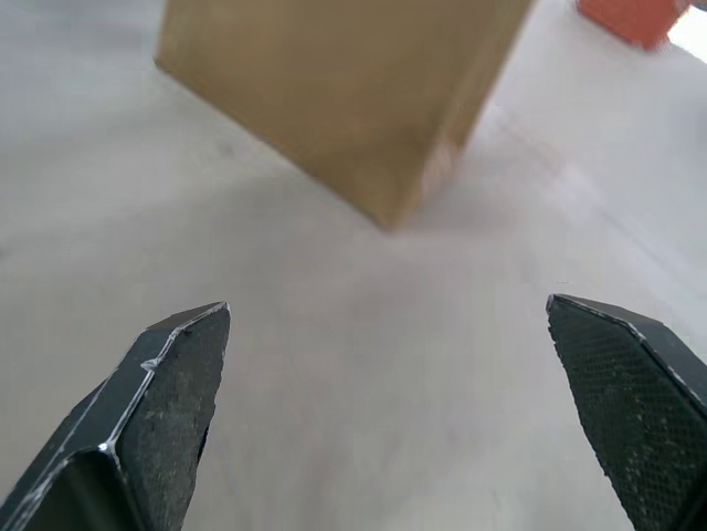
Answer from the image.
- So how far away from us is the point at [181, 331] in this picture?
[A] 13.8 cm [B] 7.6 cm
- B
- i need the depth for the point at [463, 174]
[A] 50.4 cm [B] 91.5 cm [C] 27.8 cm
- C
- What depth would a depth sensor at the camera report for the point at [203, 395]?
[A] 8.4 cm [B] 14.3 cm
- A
- Which is nearest the camera out of the point at [199, 384] and the point at [650, 264]?
[A] the point at [199, 384] [B] the point at [650, 264]
- A
- how far between the point at [463, 174] and the point at [203, 395]
[A] 6.1 cm [B] 11.9 cm [C] 46.1 cm [D] 23.4 cm
- D
- How far away does the point at [587, 342] sit from the point where this was shot?
[A] 8.6 cm [B] 17.6 cm
- A
- How far from the camera would you say the point at [640, 377] is?
[A] 3.3 cm [B] 6.9 cm
- B
